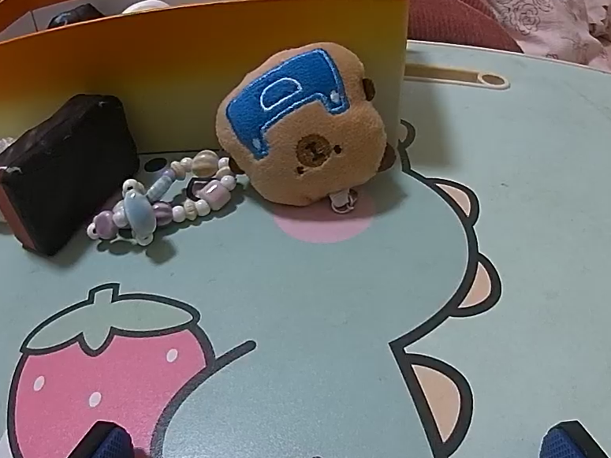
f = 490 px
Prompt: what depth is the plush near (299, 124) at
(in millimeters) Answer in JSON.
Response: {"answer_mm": 142}

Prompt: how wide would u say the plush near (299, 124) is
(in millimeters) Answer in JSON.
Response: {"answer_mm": 51}

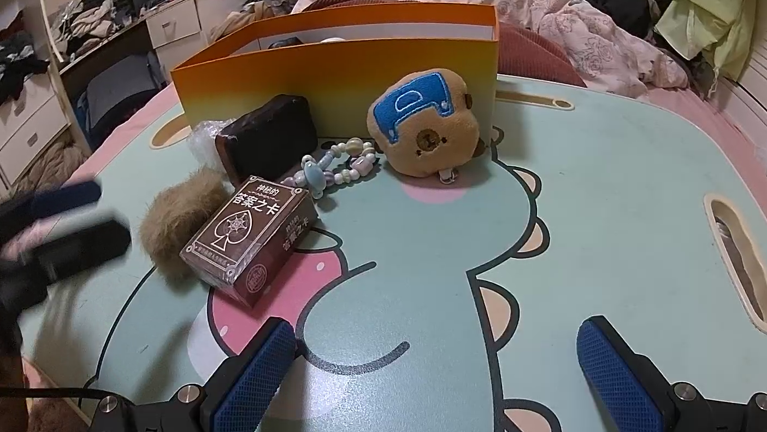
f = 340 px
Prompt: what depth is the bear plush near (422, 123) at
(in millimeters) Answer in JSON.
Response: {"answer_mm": 149}

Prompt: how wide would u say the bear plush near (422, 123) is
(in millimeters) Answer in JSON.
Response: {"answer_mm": 50}

